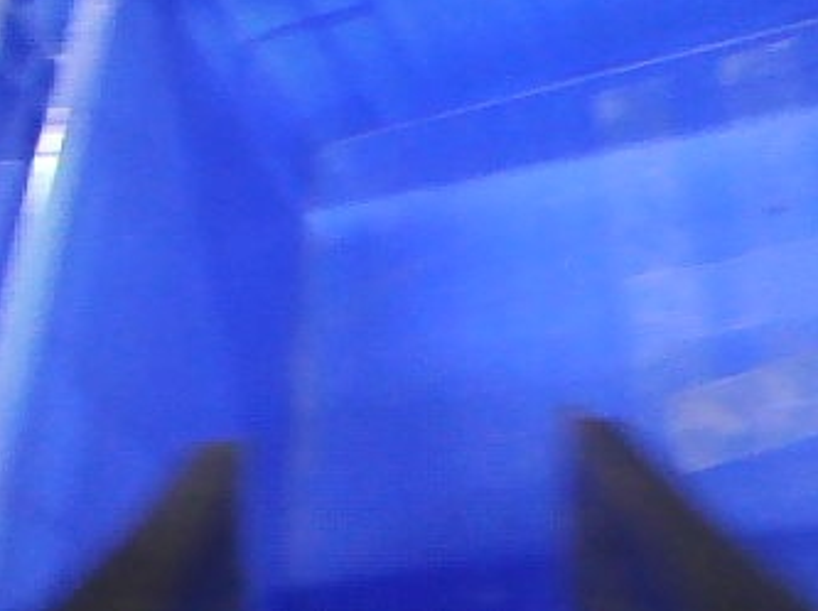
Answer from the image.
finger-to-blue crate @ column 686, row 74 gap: 43.6 cm
